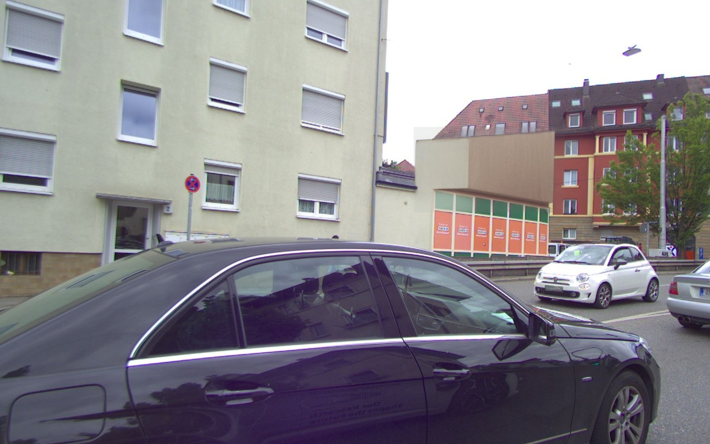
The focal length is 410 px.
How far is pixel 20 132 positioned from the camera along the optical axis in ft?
32.7

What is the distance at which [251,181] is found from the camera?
41.9ft

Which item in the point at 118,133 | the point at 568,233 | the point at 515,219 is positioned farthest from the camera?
the point at 568,233

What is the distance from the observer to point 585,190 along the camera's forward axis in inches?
1798

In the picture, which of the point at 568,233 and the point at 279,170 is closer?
the point at 279,170

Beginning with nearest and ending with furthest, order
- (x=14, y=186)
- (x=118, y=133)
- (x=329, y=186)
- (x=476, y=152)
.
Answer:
(x=14, y=186) → (x=118, y=133) → (x=329, y=186) → (x=476, y=152)

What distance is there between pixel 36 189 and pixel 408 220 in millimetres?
11511

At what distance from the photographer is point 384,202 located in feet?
50.8

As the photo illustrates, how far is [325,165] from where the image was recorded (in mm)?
14125

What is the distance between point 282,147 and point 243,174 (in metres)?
1.54

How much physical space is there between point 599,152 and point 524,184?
8.25 metres

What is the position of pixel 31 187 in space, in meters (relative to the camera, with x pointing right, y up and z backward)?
(-7.80, 0.79, -10.13)

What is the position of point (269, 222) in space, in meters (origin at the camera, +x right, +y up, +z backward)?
(-2.70, -0.02, -13.07)

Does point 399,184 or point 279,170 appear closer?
point 279,170

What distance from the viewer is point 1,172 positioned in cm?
996

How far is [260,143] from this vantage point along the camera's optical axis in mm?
12971

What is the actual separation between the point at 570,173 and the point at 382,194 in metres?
39.8

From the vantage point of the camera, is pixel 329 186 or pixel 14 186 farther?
pixel 329 186

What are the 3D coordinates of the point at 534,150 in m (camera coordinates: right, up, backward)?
(21.30, 8.11, -48.05)

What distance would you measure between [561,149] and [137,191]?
47199mm

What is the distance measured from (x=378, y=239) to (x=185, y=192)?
6844mm

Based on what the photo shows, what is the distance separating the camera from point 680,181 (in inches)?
988

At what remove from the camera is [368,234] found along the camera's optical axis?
15.0 metres
